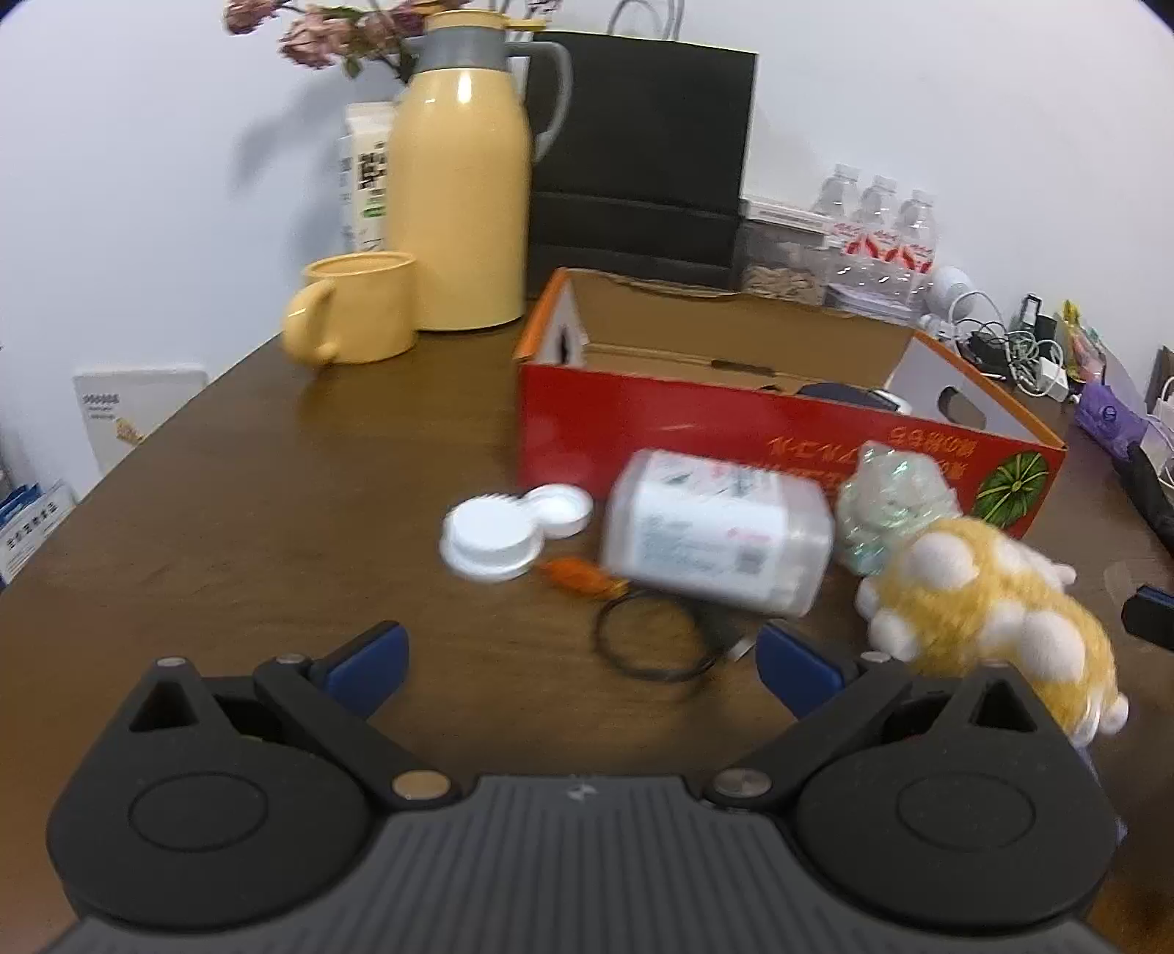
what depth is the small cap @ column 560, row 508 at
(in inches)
9.8
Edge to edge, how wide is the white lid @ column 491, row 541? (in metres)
0.043
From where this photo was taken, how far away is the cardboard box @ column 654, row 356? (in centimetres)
45.3
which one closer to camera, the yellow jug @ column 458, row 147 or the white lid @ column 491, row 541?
white lid
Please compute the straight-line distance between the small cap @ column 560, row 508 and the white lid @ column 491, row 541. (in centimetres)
4.3
